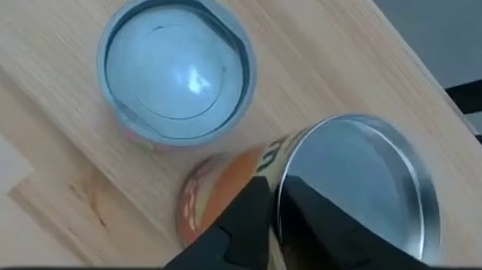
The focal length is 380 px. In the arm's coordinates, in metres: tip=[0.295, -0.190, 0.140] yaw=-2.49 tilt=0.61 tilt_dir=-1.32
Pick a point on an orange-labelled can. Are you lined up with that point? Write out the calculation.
Orange-labelled can: at (351, 197)
Spot straight below the gripper: (207, 197)
Gap right in the image ≈ 0.035 m
Gap up in the image ≈ 0.000 m
Image right, in the arm's axes = (cos(yaw), sin(yaw)) = (cos(-2.49), sin(-2.49)) = (-0.795, -0.606)
Image up, in the arm's axes = (-sin(yaw), cos(yaw)) = (0.606, -0.795)
Move = gap right × image right + gap up × image up = 0.035 × (-0.795, -0.606) + 0.000 × (0.606, -0.795) = (-0.028, -0.021) m
Target = tip + move = (0.295, -0.190) + (-0.028, -0.021) = (0.267, -0.211) m
Distance to move = √((-0.028)² + (-0.021)²) = 0.035 m
Lined up (within 0.02 m)? 0.035 ≥ 0.02, so no
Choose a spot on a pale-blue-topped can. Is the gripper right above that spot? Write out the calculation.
Pale-blue-topped can: at (173, 66)
Spot straight below the gripper: (207, 197)
Gap right in the image ≈ -0.025 m
Gap up in the image ≈ 0.051 m
Image right, in the arm's axes = (cos(yaw), sin(yaw)) = (cos(-2.49), sin(-2.49)) = (-0.795, -0.606)
Image up, in the arm's axes = (-sin(yaw), cos(yaw)) = (0.606, -0.795)
Move = gap right × image right + gap up × image up = -0.025 × (-0.795, -0.606) + 0.051 × (0.606, -0.795) = (0.051, -0.025) m
Target = tip + move = (0.295, -0.190) + (0.051, -0.025) = (0.346, -0.215) m
Distance to move = √(0.051² + (-0.025)²) = 0.057 m
Lined up (within 0.02 m)? 0.057 ≥ 0.02, so no
